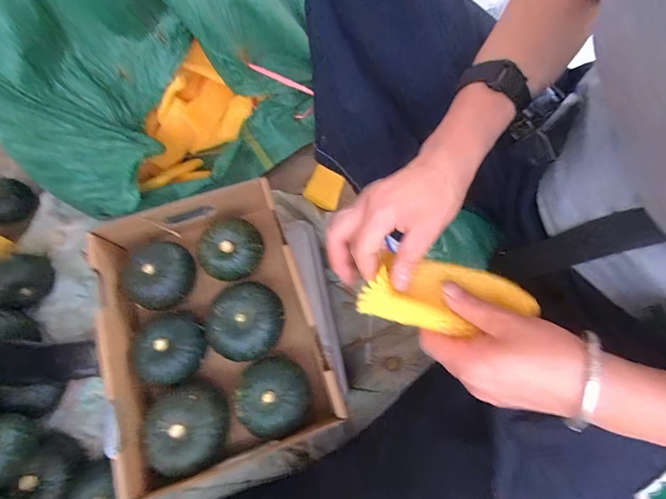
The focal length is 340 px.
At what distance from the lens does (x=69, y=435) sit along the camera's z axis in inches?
19.95

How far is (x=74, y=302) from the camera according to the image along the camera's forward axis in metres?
0.59

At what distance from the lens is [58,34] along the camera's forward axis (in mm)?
517

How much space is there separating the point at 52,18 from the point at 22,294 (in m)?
0.43

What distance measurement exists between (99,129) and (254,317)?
40.3 centimetres

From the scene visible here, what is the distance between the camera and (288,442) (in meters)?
0.39

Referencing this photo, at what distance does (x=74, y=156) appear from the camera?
510 millimetres

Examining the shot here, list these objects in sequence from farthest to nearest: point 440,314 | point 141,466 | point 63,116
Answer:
point 63,116
point 141,466
point 440,314

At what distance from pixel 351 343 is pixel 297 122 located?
43.6 cm

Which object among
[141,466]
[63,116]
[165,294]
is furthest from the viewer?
[63,116]

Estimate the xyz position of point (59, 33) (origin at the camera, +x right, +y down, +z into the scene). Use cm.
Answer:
(-41.5, -32.9, 51.7)

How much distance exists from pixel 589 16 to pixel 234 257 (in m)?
0.45

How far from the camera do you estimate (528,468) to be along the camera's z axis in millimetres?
272

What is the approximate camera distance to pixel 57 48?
1.721 feet

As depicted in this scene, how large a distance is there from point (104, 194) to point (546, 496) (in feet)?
2.06

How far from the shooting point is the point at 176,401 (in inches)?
16.66

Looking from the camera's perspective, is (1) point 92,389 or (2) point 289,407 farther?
(1) point 92,389

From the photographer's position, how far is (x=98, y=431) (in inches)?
20.65

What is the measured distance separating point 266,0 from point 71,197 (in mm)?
457

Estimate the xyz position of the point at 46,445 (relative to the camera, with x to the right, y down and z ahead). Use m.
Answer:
(-0.411, 0.282, 0.488)

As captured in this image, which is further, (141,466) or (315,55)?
(315,55)

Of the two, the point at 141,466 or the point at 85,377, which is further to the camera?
the point at 85,377

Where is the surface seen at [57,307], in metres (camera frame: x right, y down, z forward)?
(-0.468, 0.099, 0.578)
